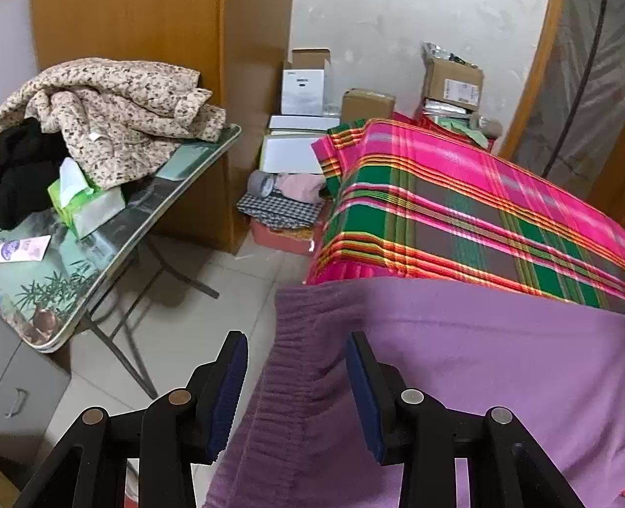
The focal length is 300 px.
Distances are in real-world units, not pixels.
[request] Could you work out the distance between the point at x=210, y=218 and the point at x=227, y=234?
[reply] about 3.4 in
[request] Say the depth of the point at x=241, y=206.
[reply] about 38.7 in
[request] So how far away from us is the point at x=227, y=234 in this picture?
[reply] about 41.2 in
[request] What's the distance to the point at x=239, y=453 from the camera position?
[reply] about 4.7 in
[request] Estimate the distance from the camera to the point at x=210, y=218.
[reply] about 39.5 in
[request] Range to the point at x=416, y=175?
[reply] about 12.3 in
